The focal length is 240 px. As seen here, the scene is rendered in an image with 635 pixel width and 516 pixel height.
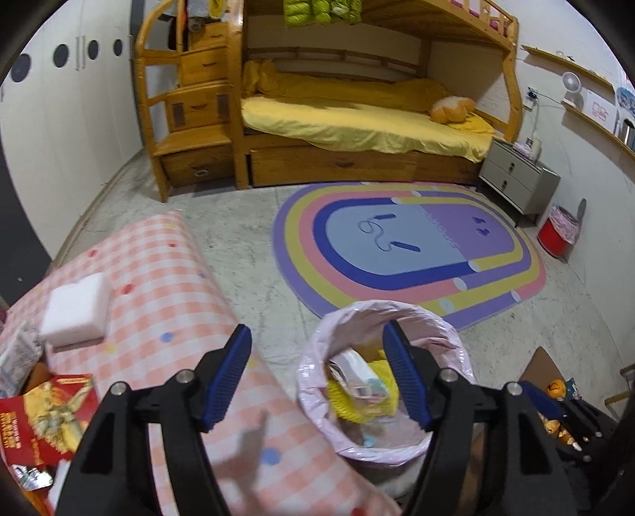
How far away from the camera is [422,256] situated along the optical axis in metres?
0.89

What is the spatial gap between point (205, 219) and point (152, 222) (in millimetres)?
742

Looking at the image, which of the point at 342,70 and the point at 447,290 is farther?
the point at 342,70

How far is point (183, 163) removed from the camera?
1067 millimetres

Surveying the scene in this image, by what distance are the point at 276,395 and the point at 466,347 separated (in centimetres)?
68.1

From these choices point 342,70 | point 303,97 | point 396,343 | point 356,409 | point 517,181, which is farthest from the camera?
point 342,70

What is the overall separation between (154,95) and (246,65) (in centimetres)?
116.1

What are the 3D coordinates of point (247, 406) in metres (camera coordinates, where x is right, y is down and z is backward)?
(-0.053, 0.104, -0.160)

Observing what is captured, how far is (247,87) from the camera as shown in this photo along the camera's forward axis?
1336 mm

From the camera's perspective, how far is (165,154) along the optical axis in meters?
0.96

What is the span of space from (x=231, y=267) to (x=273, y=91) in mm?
1483

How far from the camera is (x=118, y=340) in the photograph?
6.57 inches

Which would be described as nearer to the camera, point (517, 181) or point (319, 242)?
point (319, 242)

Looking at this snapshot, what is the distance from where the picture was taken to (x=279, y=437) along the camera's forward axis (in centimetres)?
14.8

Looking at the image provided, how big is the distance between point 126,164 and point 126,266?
196.3 centimetres

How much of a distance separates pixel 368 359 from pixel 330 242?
529mm

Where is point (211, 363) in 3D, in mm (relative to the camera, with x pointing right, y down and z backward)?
(-41, 37, -84)

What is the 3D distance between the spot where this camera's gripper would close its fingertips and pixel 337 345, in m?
0.31

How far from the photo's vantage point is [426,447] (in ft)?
0.77

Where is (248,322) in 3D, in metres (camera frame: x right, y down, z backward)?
(-0.193, 0.153, -0.663)

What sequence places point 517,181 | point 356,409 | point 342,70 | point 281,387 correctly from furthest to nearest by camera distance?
point 342,70 → point 517,181 → point 356,409 → point 281,387

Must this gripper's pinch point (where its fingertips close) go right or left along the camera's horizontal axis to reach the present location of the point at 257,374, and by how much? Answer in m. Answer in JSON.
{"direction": "left", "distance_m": 0.052}

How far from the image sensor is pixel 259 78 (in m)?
1.34

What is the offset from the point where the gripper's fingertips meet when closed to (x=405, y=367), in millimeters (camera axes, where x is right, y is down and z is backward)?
(34, 2, 48)

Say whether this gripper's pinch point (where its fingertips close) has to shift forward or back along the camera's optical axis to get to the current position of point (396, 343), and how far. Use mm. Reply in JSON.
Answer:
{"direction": "back", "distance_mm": 36}

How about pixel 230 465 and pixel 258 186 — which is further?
pixel 258 186

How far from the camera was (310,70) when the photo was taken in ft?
5.82
